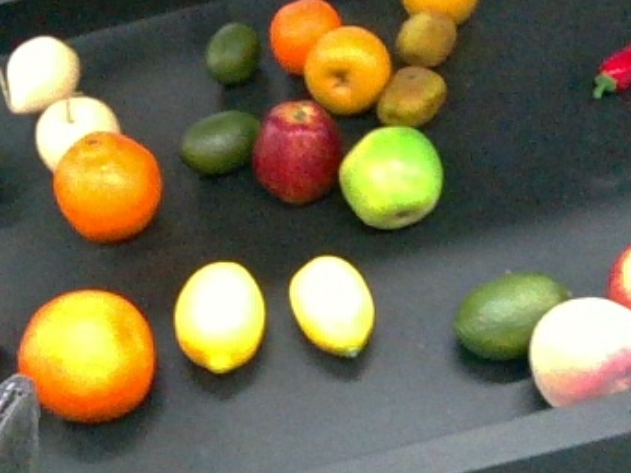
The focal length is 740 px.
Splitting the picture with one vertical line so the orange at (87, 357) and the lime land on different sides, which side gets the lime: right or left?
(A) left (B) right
B
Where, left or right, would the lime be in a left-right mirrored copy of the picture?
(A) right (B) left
B
